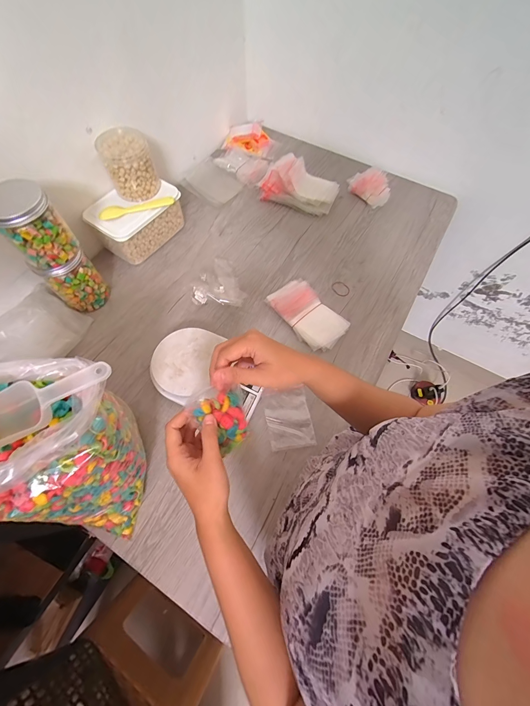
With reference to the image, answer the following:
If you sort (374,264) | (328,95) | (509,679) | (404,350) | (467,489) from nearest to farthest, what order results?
(509,679)
(467,489)
(374,264)
(328,95)
(404,350)

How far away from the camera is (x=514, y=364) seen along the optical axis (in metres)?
1.310

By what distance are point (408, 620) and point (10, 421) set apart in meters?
0.411

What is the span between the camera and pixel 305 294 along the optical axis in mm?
638

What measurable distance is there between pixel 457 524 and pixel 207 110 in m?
1.273

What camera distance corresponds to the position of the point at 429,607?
0.539ft

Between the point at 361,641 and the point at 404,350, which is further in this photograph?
the point at 404,350

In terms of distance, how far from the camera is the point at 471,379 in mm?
1438

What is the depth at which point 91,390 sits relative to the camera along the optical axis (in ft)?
1.041

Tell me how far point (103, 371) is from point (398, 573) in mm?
319

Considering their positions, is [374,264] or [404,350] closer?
[374,264]

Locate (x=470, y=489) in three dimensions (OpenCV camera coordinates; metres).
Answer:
(0.141, 0.094, 0.198)

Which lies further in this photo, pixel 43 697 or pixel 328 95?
pixel 328 95

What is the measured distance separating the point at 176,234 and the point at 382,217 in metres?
0.545

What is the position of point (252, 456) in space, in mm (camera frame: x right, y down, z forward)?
(-22, 181, 503)

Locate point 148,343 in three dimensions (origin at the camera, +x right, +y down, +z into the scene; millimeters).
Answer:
(-241, -19, 597)

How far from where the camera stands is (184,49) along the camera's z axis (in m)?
0.856

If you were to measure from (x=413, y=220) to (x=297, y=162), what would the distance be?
34.4 cm

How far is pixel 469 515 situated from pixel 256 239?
68.8 cm

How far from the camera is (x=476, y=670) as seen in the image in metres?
0.141

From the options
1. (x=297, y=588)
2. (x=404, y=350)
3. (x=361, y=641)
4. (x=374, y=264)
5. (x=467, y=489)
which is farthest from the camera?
(x=404, y=350)

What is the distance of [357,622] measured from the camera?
181 mm

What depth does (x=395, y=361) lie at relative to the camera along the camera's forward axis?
1.517 m
